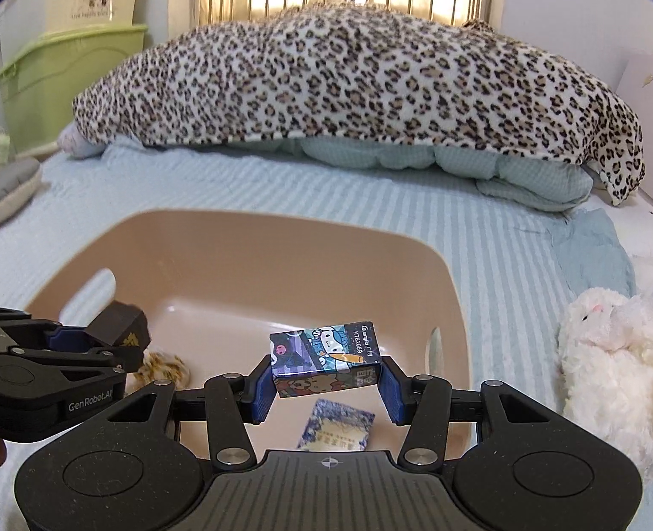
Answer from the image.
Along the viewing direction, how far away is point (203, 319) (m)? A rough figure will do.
0.31 meters from the camera.
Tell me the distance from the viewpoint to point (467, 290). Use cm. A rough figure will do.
Close to 37 centimeters.
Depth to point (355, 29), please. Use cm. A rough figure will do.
Estimated at 52 centimeters.
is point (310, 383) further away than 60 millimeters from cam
yep
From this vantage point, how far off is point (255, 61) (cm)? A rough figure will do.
Roughly 58 centimeters from the viewpoint.
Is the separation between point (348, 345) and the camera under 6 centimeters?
nope
